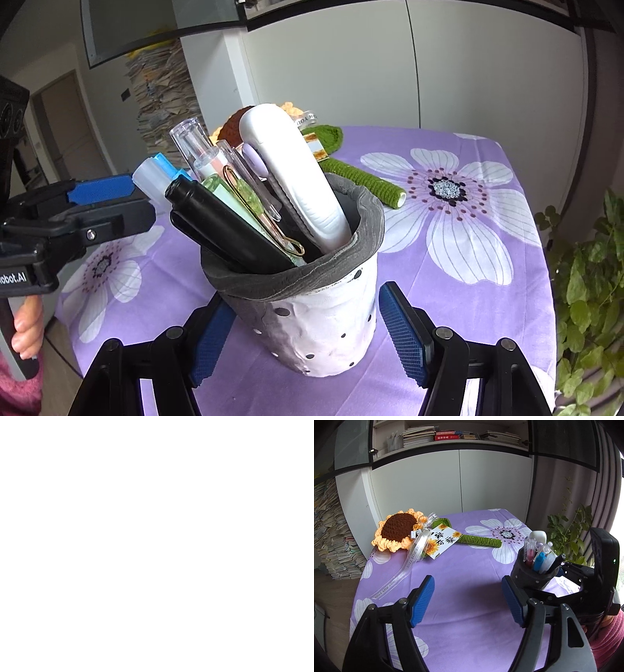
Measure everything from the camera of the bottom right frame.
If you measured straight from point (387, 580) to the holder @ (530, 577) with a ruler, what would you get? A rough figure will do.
about 12 in
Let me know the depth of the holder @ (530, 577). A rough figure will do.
about 5 in
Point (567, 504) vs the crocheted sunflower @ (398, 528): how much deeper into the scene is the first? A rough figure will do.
about 8 in
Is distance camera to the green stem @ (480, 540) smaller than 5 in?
no
